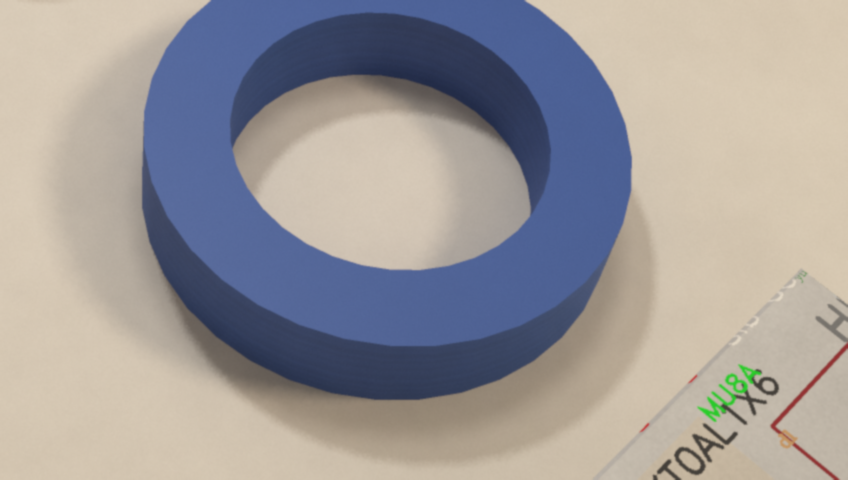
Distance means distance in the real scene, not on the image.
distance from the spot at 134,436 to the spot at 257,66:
96mm
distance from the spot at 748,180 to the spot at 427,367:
113mm
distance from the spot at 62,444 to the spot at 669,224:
159mm
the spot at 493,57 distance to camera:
428mm
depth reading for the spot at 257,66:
417mm
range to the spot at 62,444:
376mm
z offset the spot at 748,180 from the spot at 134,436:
68mm
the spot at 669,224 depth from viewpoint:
436mm
